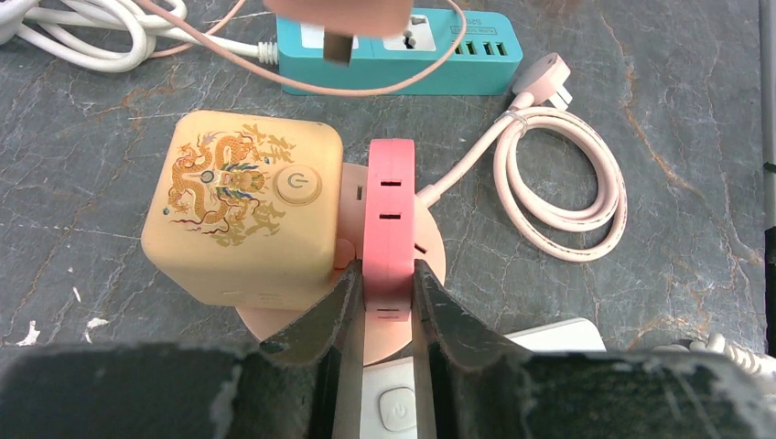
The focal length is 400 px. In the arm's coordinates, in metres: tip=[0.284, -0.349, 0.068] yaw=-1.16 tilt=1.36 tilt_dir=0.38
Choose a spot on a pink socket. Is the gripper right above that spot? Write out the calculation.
Pink socket: at (391, 215)
Spot straight below the gripper: (389, 270)
Error right in the picture ~ -0.004 m
Error up in the picture ~ 0.009 m
Picture right, in the arm's axes = (cos(yaw), sin(yaw)) = (cos(-1.16), sin(-1.16)) = (0.399, -0.917)
Picture up, in the arm's axes = (-sin(yaw), cos(yaw)) = (0.917, 0.399)
Move = error right * picture right + error up * picture up = -0.004 * (0.399, -0.917) + 0.009 * (0.917, 0.399) = (0.007, 0.007) m
Goal = tip + move = (0.284, -0.349) + (0.007, 0.007) = (0.291, -0.342) m
Distance to move = sqrt(0.007**2 + 0.007**2) = 0.010 m
Lined up (within 0.02 m)? 0.010 < 0.02, so yes
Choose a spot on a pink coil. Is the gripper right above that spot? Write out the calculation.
Pink coil: at (611, 188)
Spot straight below the gripper: (389, 270)
Error right in the picture ~ 0.148 m
Error up in the picture ~ 0.079 m
Picture right, in the arm's axes = (cos(yaw), sin(yaw)) = (cos(-1.16), sin(-1.16)) = (0.399, -0.917)
Picture up, in the arm's axes = (-sin(yaw), cos(yaw)) = (0.917, 0.399)
Move = error right * picture right + error up * picture up = 0.148 * (0.399, -0.917) + 0.079 * (0.917, 0.399) = (0.131, -0.104) m
Goal = tip + move = (0.284, -0.349) + (0.131, -0.104) = (0.415, -0.453) m
Distance to move = sqrt(0.131**2 + (-0.104)**2) = 0.167 m
Lined up (within 0.02 m)? 0.167 >= 0.02, so no
